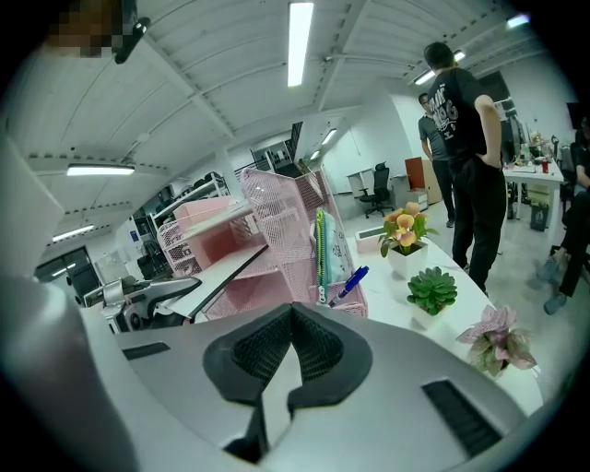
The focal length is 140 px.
**Where along the depth axis is the blue pen at column 349, row 281, counting from the camera? Reply in plain English.**
0.21 m from the camera.

**How much distance separates the camera from point column 402, row 194? Reply in plain English.**
2.41 m or so.

**From where the camera is, is point column 354, row 188 the more distant one compared to point column 365, row 259? Write 1 for yes and 0 for no.**
1

**As seen in the photo, which lies farther from the camera: point column 382, row 124 or point column 342, row 158? Reply in plain English.**
Point column 342, row 158.

**please estimate depth for point column 390, row 189
Reply in plain English.**
2.66 m.

**Quick one: depth of point column 356, row 159? Reply in plain English.**
The camera is 3.60 m from point column 356, row 159.

**Between the blue pen at column 349, row 281 and point column 402, row 194, how far is it? Reply in plain English.**
About 3.20 m, straight-line.

